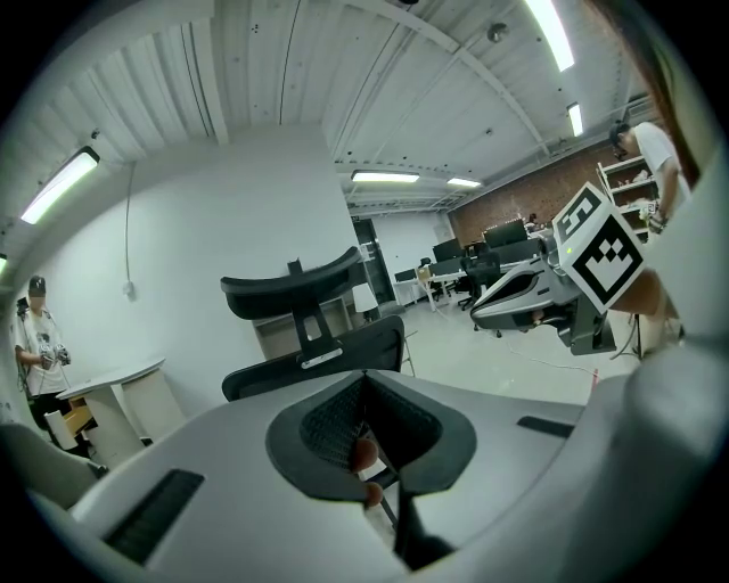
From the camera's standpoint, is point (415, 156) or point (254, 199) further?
point (415, 156)

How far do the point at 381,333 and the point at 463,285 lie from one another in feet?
10.704

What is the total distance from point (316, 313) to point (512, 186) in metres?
6.095

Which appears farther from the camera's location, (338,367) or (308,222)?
(308,222)

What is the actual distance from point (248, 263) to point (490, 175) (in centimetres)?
591.0

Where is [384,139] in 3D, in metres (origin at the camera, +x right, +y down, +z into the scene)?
(0.275, -2.096, 1.942)

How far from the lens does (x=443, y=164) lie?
289.9 centimetres

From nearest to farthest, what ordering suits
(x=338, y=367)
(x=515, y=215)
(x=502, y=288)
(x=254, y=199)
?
(x=502, y=288) < (x=338, y=367) < (x=254, y=199) < (x=515, y=215)

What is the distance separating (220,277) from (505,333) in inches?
114.30

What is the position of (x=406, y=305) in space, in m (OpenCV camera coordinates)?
(1.197, 0.473, 4.878)

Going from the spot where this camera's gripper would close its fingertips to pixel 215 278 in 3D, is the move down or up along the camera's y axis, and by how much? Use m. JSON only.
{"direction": "up", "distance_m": 0.131}

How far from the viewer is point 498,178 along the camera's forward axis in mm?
3675

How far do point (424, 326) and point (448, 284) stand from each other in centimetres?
163.6

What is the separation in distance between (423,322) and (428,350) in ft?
3.491

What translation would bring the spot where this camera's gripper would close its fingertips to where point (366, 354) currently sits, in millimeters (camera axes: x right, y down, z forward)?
(-4, 124, 340)

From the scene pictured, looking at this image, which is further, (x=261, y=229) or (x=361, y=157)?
(x=361, y=157)

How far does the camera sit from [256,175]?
1.137m

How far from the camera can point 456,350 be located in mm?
1849

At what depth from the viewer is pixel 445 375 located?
1.501m

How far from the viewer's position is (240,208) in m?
1.082

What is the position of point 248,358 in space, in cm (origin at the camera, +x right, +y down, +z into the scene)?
(-76.7, 45.6, 97.0)

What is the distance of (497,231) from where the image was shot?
2.050 meters

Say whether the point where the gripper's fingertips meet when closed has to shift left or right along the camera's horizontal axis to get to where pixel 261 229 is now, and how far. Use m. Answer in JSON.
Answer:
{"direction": "left", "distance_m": 0.784}

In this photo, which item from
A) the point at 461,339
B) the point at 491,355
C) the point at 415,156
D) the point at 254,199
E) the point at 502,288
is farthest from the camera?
the point at 415,156

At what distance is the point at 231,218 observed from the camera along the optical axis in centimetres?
105.1

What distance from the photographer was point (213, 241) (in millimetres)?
987

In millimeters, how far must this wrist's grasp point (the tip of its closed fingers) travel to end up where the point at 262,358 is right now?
1205
